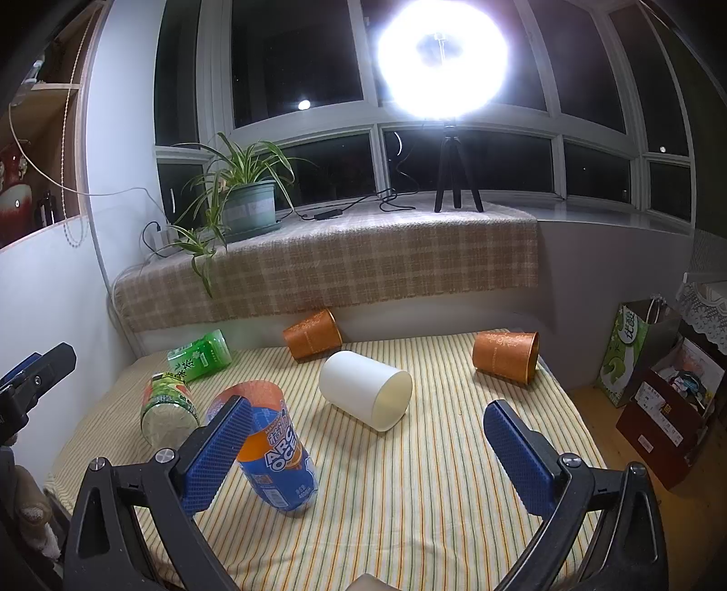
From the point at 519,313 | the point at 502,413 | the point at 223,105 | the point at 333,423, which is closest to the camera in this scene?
the point at 502,413

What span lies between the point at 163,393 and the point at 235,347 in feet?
0.857

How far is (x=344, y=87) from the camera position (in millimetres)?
892

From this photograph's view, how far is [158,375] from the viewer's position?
0.315 meters

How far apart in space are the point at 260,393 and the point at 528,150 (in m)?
1.445

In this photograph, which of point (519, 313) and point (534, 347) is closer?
point (534, 347)

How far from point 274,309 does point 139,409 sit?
1.060 feet

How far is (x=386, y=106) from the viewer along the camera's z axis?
91.8 cm

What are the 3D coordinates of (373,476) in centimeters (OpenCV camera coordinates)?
(0.9, 16.3, 25.1)

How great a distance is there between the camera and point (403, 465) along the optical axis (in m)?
0.259

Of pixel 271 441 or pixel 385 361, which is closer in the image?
pixel 271 441

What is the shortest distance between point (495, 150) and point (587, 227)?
2.810ft

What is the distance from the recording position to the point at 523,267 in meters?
0.435

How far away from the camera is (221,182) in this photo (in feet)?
1.506

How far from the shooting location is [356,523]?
204mm

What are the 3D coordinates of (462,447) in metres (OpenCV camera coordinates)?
(0.106, 0.142, 0.266)

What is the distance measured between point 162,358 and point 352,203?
920 mm

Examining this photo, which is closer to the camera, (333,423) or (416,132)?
(333,423)

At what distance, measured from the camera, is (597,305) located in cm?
47.6

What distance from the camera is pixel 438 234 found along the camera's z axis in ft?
1.396

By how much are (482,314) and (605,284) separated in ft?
1.081

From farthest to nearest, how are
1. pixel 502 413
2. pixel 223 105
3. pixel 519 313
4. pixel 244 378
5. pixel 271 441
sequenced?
pixel 223 105
pixel 519 313
pixel 244 378
pixel 271 441
pixel 502 413

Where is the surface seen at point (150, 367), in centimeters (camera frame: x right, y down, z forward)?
(-47.4, 11.4, 47.9)
